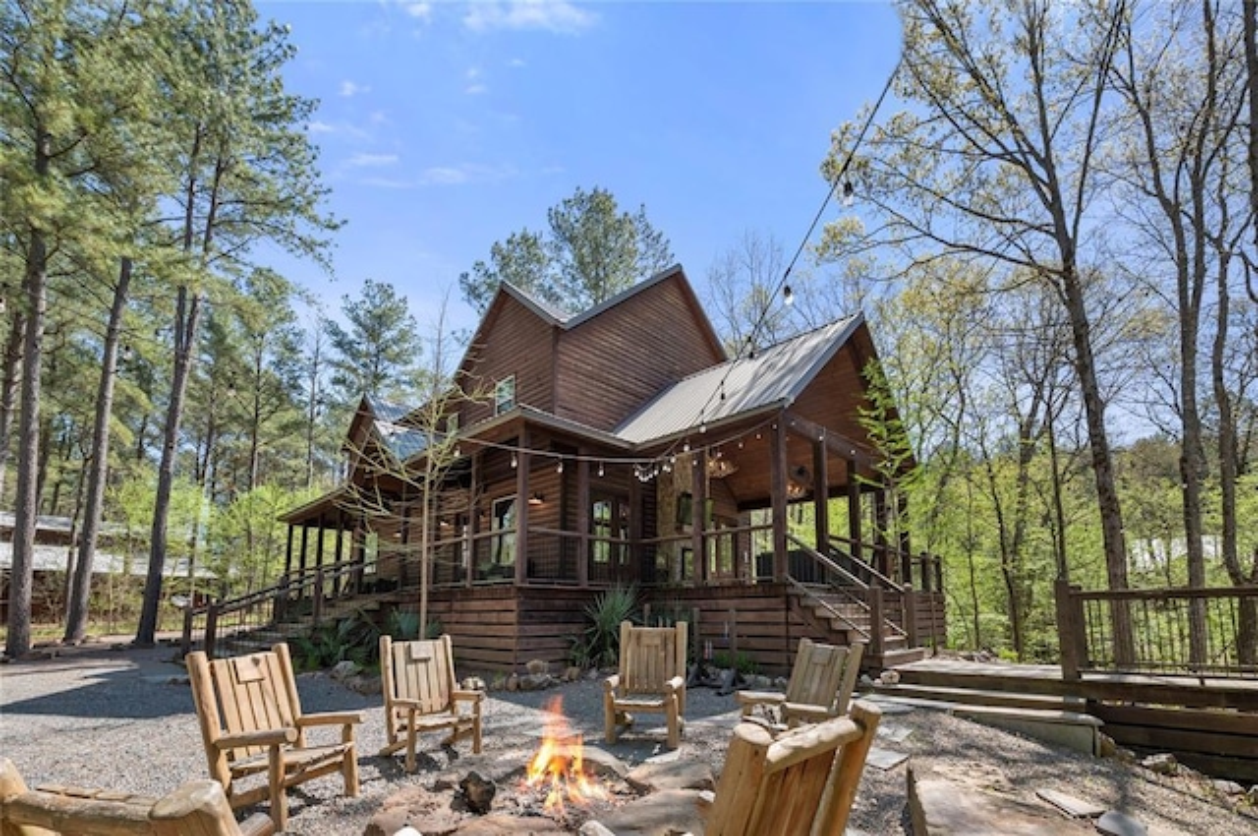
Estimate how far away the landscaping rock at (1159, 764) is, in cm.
611.3
